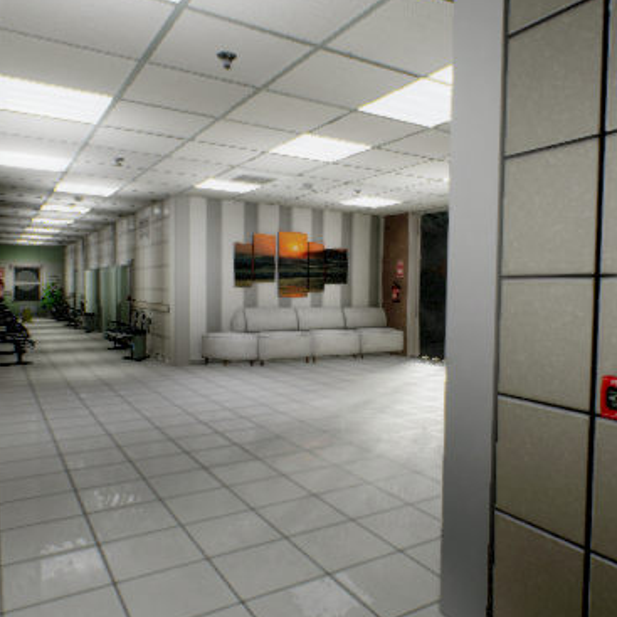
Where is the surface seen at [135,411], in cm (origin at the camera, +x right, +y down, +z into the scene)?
(-212, 127, 677)

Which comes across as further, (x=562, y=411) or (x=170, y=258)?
(x=170, y=258)

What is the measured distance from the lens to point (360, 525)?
11.5 ft

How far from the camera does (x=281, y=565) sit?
301cm

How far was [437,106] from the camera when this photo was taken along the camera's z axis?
5076 mm

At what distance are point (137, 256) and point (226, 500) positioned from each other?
10.4 meters

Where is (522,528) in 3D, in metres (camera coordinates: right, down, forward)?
(0.89, 0.91, 2.16)

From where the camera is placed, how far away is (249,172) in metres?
8.04

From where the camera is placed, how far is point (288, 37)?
381 centimetres

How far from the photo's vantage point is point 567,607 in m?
1.99

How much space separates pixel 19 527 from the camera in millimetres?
3534

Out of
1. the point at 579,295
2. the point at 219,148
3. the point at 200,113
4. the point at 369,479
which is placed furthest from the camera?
the point at 219,148

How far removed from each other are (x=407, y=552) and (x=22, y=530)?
7.91 feet

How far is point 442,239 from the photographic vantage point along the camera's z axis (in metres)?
11.4

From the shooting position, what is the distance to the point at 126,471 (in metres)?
4.57

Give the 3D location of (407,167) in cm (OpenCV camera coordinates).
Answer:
(144, -202, 766)

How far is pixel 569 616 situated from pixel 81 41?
4485 millimetres

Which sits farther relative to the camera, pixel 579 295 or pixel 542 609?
pixel 542 609

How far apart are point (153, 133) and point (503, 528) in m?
5.67

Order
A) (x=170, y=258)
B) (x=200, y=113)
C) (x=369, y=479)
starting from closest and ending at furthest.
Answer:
(x=369, y=479) → (x=200, y=113) → (x=170, y=258)

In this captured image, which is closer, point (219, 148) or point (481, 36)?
point (481, 36)

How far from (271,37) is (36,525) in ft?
11.9

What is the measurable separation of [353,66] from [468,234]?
8.02 feet
